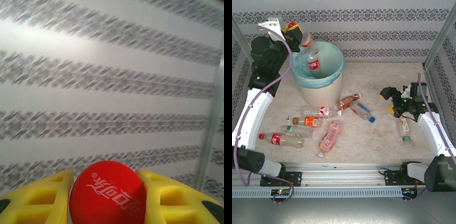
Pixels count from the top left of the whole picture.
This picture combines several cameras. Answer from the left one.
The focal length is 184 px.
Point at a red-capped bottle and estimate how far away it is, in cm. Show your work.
Location: (107, 193)
Edges: (71, 192), (145, 192)
Span in pixels = 145 − 71 = 74 px
True span ≈ 3.1 cm
Distance from the camera = focal length × true span ÷ span in pixels = 184 × 3.1 ÷ 74 = 7.7 cm
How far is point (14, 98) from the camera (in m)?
0.43
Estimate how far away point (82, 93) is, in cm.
50.6
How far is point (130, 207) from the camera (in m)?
0.07
